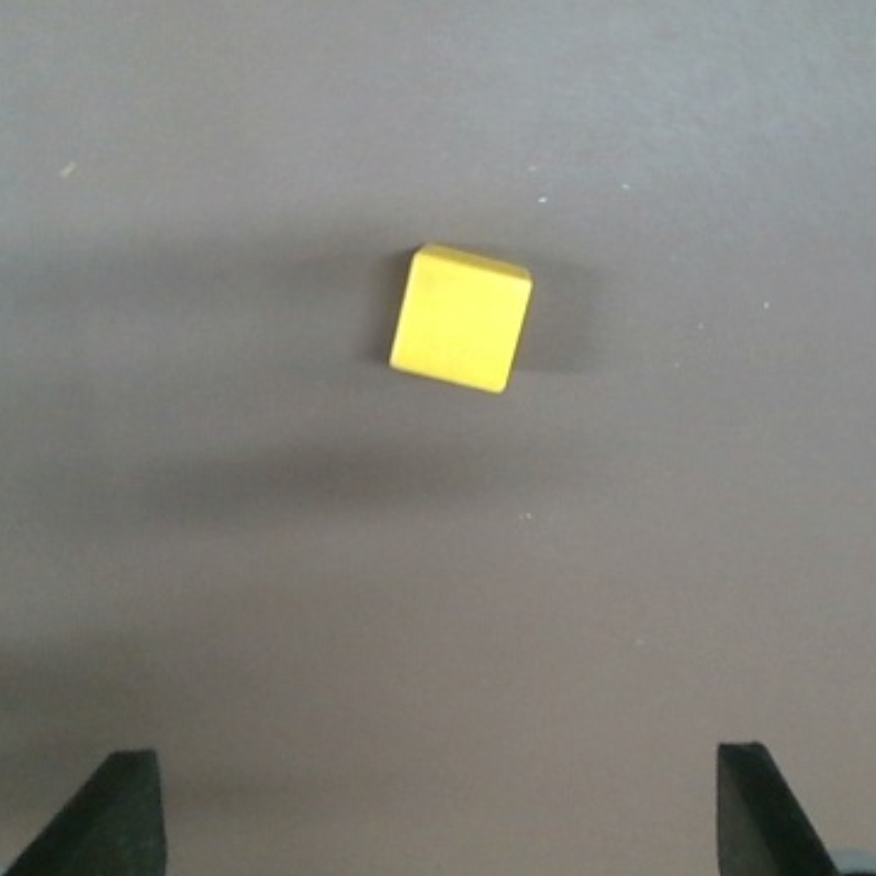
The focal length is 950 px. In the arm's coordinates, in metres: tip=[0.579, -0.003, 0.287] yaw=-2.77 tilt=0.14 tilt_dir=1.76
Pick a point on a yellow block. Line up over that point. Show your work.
Yellow block: at (465, 300)
Spot straight below the gripper: (489, 389)
Error right in the image ≈ -0.008 m
Error up in the image ≈ 0.047 m
Image right, in the arm's axes = (cos(yaw), sin(yaw)) = (cos(-2.77), sin(-2.77)) = (-0.932, -0.363)
Image up, in the arm's axes = (-sin(yaw), cos(yaw)) = (0.363, -0.932)
Move = error right · image right + error up · image up = -0.008 · (-0.932, -0.363) + 0.047 · (0.363, -0.932) = (0.025, -0.041) m
New position = tip + move = (0.579, -0.003) + (0.025, -0.041) = (0.604, -0.044) m
Length of the move = √(0.025² + (-0.041)²) = 0.048 m
Lined up before the move (within 0.02 m)? 0.048 ≥ 0.02, so no
